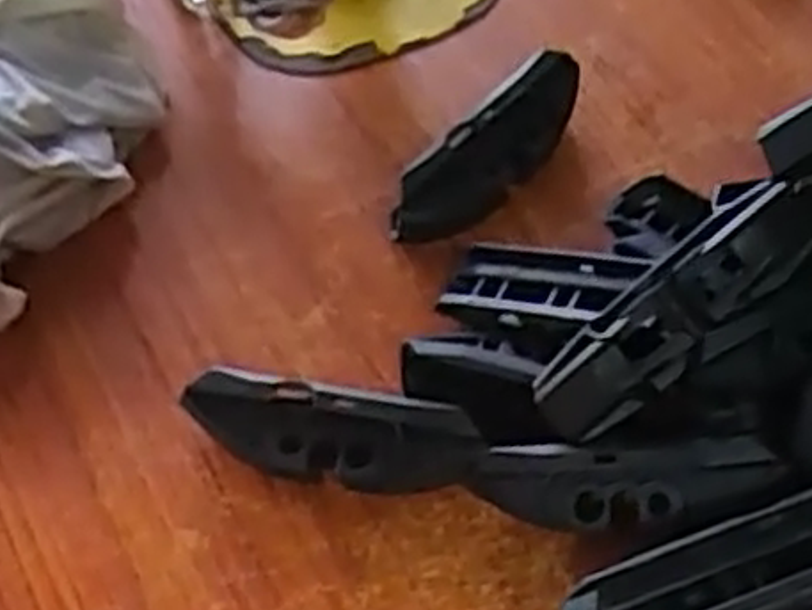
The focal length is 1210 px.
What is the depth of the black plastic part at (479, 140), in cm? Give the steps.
Opposite edges: (392, 239), (580, 71)
True span ≈ 6.9 cm
Span in the image = √((580 − 392)² + (239 − 71)²) = 252 px
Depth = focal length × true span ÷ span in the image = 1210 × 6.9 ÷ 252 = 33.1 cm
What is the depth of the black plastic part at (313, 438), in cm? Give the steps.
Opposite edges: (180, 401), (482, 450)
True span ≈ 7.2 cm
Span in the image = √((482 − 180)² + (450 − 401)²) = 306 px
Depth = focal length × true span ÷ span in the image = 1210 × 7.2 ÷ 306 = 28.5 cm
